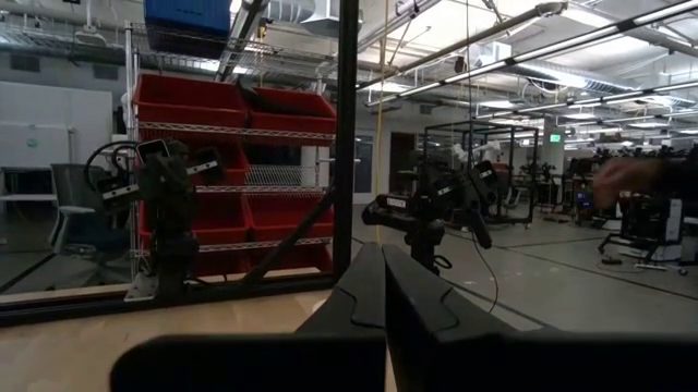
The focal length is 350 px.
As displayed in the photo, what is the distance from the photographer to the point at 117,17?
3.560 metres

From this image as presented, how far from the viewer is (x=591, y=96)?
5.515 m

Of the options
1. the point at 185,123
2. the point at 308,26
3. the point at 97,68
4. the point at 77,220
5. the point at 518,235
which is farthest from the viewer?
the point at 518,235

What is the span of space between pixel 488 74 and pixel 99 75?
531.1cm

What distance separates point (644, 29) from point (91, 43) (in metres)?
6.158

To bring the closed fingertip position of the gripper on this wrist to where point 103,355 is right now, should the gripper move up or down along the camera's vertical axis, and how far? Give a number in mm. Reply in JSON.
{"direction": "down", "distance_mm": 210}

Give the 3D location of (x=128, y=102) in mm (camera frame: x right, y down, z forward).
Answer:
(-1110, -478, 1741)

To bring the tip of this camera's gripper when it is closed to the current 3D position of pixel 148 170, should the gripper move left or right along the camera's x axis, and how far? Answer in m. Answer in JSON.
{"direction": "left", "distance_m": 0.332}

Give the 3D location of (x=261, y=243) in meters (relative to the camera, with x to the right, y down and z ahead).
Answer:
(-0.513, 0.255, 2.015)

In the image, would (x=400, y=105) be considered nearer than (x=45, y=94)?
No

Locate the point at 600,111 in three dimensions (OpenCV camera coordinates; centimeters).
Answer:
(397.3, -139.3, 557.1)

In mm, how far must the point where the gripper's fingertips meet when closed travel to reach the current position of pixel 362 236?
4352

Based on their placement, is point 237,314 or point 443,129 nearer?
point 237,314

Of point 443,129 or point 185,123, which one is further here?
point 443,129

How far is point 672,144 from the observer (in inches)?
210.97

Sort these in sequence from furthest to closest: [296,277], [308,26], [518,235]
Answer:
[518,235], [308,26], [296,277]

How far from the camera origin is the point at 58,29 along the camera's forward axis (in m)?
3.825

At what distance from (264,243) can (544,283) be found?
255.7 cm

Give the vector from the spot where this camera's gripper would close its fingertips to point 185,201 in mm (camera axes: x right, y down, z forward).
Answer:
(-281, -14, 468)

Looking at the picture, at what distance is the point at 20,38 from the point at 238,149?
375.4 cm

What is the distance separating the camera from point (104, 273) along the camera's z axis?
8.840 ft

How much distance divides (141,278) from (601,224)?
6254mm

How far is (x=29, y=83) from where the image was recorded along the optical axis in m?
3.887

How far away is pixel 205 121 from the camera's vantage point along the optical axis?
186.2cm

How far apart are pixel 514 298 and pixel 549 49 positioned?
352.7cm

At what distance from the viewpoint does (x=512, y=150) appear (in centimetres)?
547.2

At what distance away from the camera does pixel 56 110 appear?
12.444 feet
